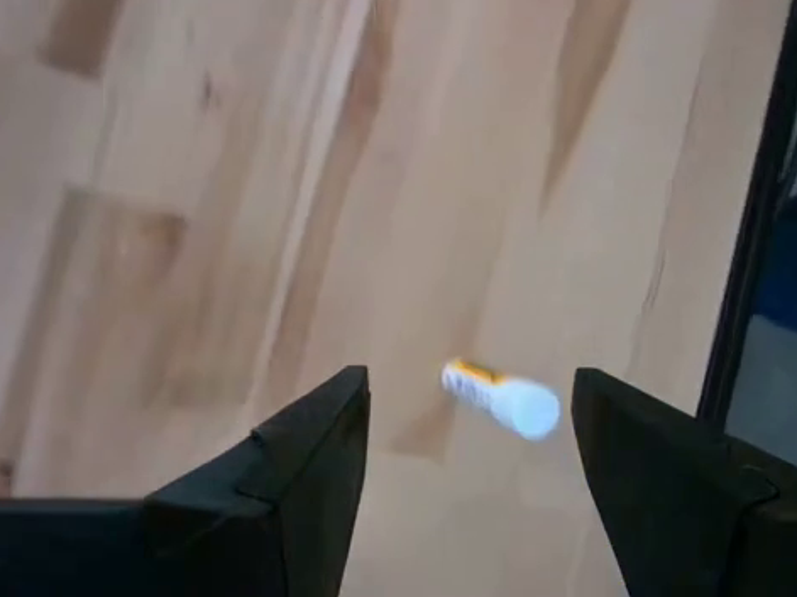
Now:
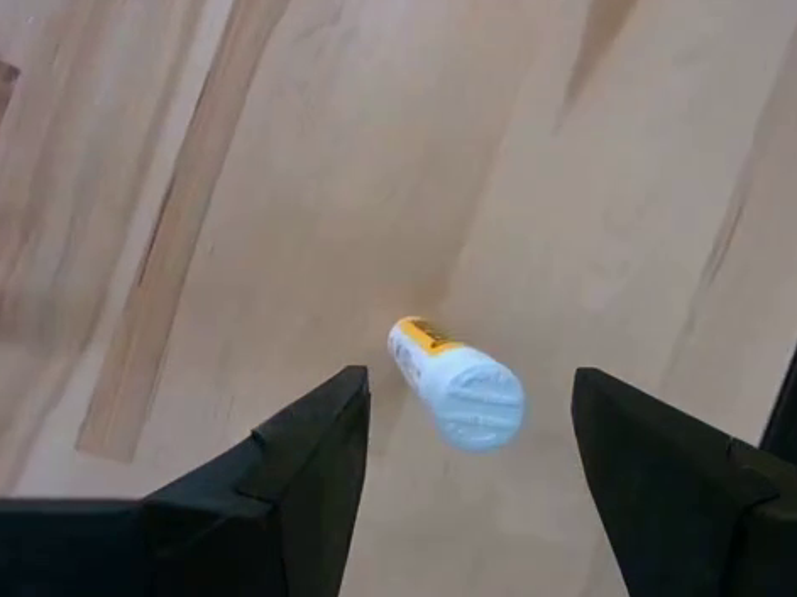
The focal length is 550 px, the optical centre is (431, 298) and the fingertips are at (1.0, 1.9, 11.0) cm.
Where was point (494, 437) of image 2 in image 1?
[538, 432]
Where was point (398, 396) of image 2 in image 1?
[450, 414]
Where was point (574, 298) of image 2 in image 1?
[556, 335]
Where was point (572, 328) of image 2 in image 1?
[559, 355]
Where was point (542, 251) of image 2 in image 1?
[535, 304]
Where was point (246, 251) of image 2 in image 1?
[342, 325]
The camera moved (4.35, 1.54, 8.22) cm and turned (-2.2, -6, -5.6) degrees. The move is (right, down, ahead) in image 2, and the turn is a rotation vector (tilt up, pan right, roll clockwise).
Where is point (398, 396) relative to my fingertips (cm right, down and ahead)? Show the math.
In image 1: (450, 414)
Lens distortion: small
With the camera's turn undone = (450, 414) rotated by (2.2, 6, 5.6) degrees = (497, 397)
Shift in x = 497 − 398 = 99 px
Pixels from centre = 497 − 431 = 66 px
Depth = (focal length × move right − pixels from centre × move ahead) / shift = (550 × 4.35 − 66 × 8.22) / 99 = (2392.5 − 542.52) / 99 = 1849.98 / 99 = 18.7 cm
Right of the camera = (x − centre x) × depth / focal length = (398 − 431) × 18.7 / 550 = -1.1 cm
Down from the camera = (y − centre y) × depth / focal length = (396 − 298) × 18.7 / 550 = 3.3 cm
Offset = (right, down, depth) − fingertips = (-1.1, 3.3, 18.7) − (1.0, 1.9, 11.0) = (-2.1, 1.4, 7.7) cm
Between the fingers? no
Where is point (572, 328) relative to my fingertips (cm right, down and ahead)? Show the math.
In image 1: (559, 355)
Lens distortion: small
With the camera's turn undone = (559, 355) rotated by (2.2, 6, 5.6) degrees = (615, 351)
Shift in x = 615 − 572 = 43 px
Pixels from centre = 615 − 431 = 184 px
Depth = (focal length × move right − pixels from centre × move ahead) / shift = (550 × 4.35 − 184 × 8.22) / 43 = (2392.5 − 1512.48) / 43 = 880.02 / 43 = 20.5 cm
Right of the camera = (x − centre x) × depth / focal length = (572 − 431) × 20.5 / 550 = 5.3 cm
Down from the camera = (y − centre y) × depth / focal length = (328 − 298) × 20.5 / 550 = 1.1 cm
Offset = (right, down, depth) − fingertips = (5.3, 1.1, 20.5) − (1.0, 1.9, 11.0) = (4.3, -0.8, 9.5) cm
Between the fingers? no
